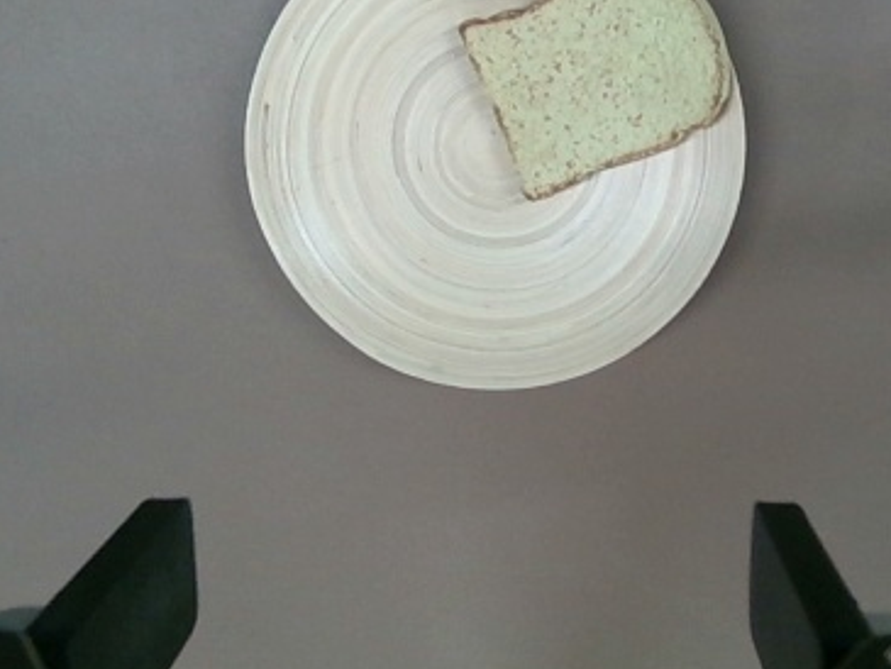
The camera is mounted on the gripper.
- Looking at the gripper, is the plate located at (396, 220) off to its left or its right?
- Looks like left.
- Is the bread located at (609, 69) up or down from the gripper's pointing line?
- Move up.
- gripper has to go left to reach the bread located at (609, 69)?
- nope
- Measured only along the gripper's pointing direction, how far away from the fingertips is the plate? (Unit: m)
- I'd say 0.443 m.
